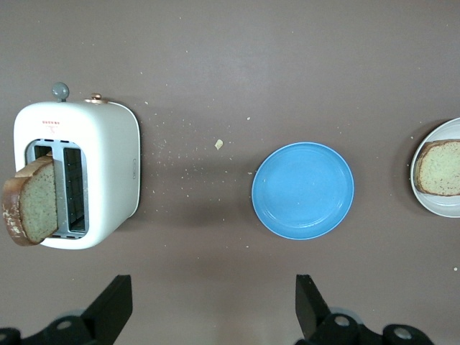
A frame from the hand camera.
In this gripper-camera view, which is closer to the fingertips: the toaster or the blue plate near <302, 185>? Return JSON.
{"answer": "toaster"}
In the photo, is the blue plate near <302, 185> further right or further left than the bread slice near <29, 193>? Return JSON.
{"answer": "right"}
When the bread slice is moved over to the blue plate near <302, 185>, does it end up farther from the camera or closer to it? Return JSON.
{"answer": "farther"}
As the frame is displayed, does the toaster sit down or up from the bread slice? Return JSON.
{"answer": "up"}
